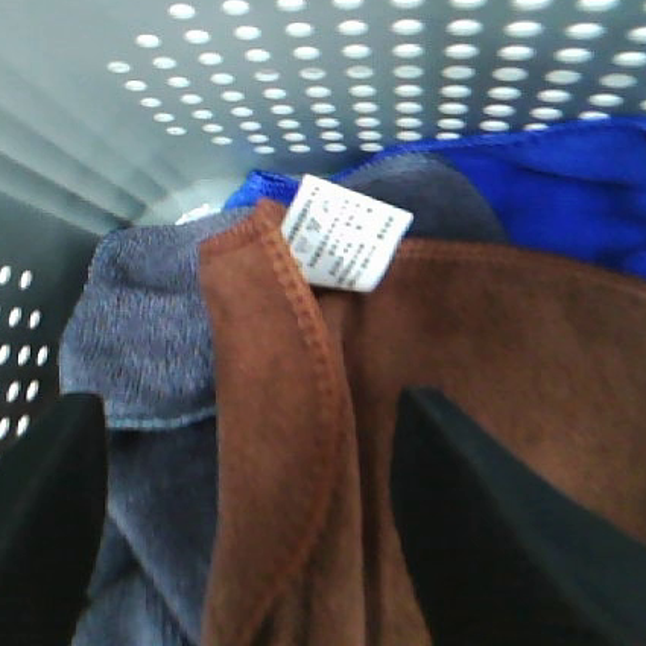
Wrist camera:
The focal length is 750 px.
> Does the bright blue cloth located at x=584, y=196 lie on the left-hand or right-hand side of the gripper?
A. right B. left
A
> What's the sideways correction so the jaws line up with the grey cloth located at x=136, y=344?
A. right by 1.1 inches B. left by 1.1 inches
B
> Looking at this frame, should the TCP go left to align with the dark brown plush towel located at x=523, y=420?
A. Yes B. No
B
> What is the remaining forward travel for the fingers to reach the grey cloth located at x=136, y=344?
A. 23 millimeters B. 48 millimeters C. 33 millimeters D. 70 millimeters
D
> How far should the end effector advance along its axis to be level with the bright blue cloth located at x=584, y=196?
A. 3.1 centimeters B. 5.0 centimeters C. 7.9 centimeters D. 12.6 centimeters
C
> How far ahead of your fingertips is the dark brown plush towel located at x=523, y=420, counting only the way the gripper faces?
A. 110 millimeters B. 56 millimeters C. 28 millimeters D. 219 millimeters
C
